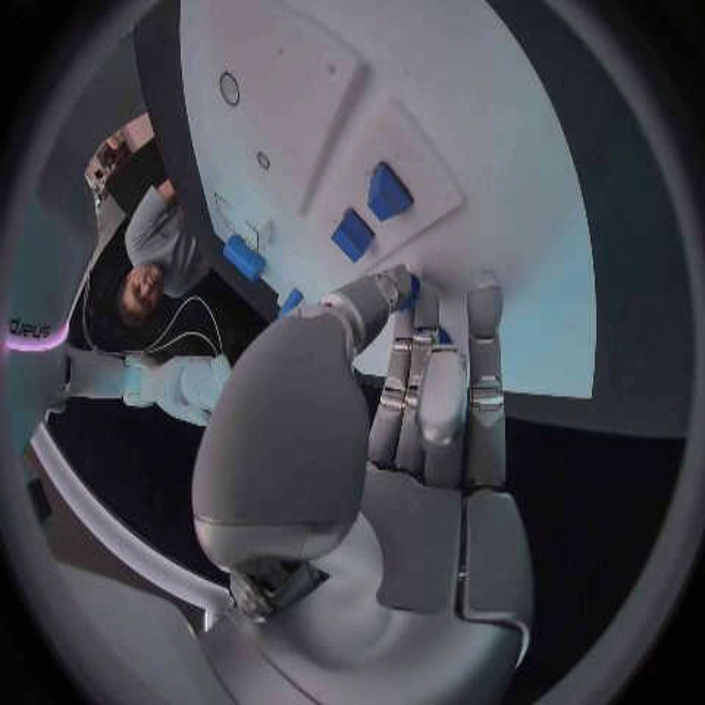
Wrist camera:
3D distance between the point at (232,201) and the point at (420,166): 8.3 inches
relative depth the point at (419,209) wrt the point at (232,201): -3.5 inches
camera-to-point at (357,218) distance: 4.4 inches
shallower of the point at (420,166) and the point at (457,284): the point at (420,166)
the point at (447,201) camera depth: 3.1 inches
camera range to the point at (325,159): 3.8 inches
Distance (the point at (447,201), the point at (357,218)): 2.2 inches
